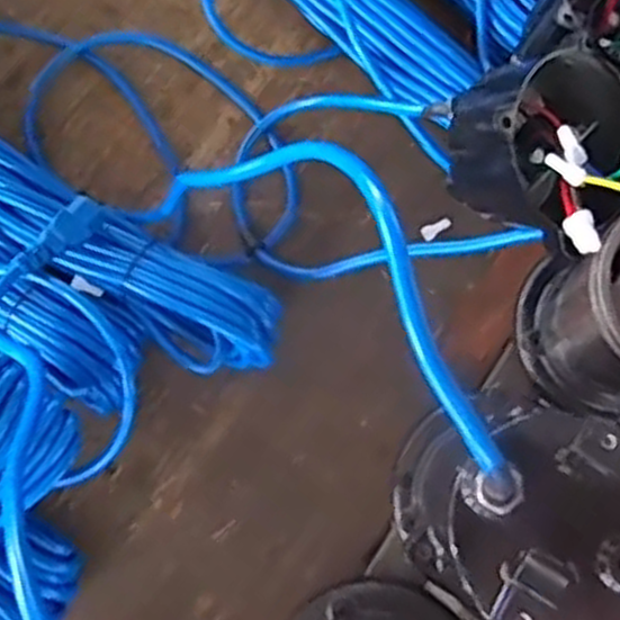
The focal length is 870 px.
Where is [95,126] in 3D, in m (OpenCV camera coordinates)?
(-0.156, -0.136, 0.630)

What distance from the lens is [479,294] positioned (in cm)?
59.4

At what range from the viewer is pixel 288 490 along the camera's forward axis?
1.910ft

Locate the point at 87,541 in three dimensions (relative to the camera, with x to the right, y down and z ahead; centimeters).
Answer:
(-13.9, 14.2, 58.1)

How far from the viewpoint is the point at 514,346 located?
56.3cm

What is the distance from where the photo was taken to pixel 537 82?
0.492 metres

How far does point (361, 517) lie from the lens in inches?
22.78

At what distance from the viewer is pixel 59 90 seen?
0.646m

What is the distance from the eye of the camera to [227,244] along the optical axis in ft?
2.052

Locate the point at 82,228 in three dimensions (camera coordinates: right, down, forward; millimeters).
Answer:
(-140, -52, 542)

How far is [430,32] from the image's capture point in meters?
0.579

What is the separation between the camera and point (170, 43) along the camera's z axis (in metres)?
0.622

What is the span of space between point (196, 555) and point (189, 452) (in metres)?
0.062
